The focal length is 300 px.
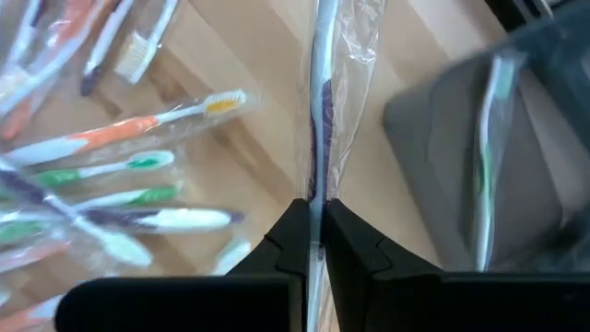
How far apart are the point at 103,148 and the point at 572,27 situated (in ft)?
1.131

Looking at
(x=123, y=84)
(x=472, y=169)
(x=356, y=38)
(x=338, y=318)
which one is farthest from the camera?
(x=472, y=169)

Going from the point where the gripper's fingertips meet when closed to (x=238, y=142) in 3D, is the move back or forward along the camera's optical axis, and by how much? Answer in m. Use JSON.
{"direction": "forward", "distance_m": 0.117}

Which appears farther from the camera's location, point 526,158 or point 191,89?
point 526,158

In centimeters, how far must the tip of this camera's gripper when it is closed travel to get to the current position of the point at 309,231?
3.0

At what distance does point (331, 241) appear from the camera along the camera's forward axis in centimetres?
8.8

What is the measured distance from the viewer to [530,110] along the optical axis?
0.251 metres

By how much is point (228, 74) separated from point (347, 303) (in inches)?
7.38

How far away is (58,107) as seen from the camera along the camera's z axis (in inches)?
8.17

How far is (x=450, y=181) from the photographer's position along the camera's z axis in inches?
9.83

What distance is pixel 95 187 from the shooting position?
0.212 meters

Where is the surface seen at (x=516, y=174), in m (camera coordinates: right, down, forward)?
(0.191, 0.008, 0.255)

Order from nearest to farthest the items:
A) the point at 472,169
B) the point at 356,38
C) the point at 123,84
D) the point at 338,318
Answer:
the point at 338,318
the point at 123,84
the point at 356,38
the point at 472,169

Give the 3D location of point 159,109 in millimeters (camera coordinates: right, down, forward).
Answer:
(-96, -40, 213)

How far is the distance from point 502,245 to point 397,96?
6.33 inches

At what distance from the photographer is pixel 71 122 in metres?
0.209

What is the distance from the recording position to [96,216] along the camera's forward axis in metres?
0.201

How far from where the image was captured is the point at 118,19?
7.93 inches

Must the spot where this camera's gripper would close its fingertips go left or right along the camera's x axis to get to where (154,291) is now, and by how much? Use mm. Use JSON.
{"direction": "left", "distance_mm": 27}

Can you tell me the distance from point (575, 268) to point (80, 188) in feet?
1.266

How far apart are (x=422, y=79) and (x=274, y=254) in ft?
0.732

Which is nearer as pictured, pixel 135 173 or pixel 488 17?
pixel 135 173

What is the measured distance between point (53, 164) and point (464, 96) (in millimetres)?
314

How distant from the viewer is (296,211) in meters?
0.093

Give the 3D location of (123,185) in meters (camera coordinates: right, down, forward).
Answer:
(-0.121, 0.015, 0.213)

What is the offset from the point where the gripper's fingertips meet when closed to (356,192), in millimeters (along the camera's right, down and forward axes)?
(40, 3, 133)

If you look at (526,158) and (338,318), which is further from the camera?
(526,158)
